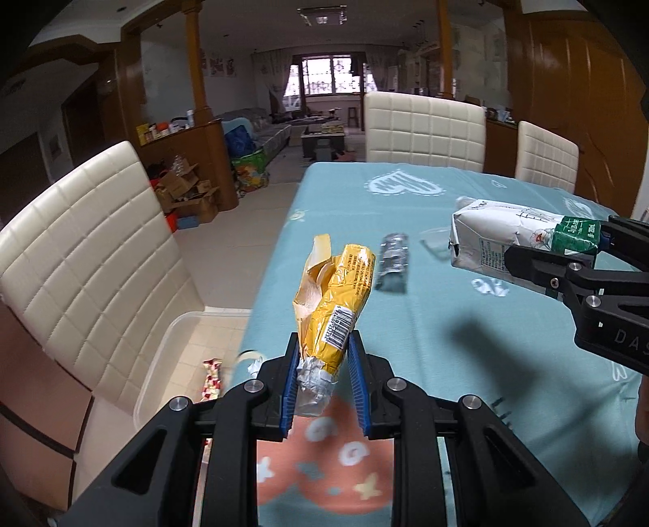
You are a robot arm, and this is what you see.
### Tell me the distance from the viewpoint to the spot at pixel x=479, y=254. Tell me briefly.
Looking through the camera, the spot at pixel x=479, y=254 is about 13.8 cm away.

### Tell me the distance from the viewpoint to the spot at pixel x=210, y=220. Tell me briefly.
Looking through the camera, the spot at pixel x=210, y=220 is about 204.3 cm away.

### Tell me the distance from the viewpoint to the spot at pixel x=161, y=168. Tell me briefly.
Looking through the camera, the spot at pixel x=161, y=168 is about 175.9 cm away.

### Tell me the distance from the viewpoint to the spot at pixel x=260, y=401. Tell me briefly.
Looking through the camera, the spot at pixel x=260, y=401 is about 7.1 cm away.

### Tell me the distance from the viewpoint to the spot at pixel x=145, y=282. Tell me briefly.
Looking through the camera, the spot at pixel x=145, y=282 is about 42.7 cm away.

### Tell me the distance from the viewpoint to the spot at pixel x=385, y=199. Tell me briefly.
Looking through the camera, the spot at pixel x=385, y=199 is about 41.3 cm away.

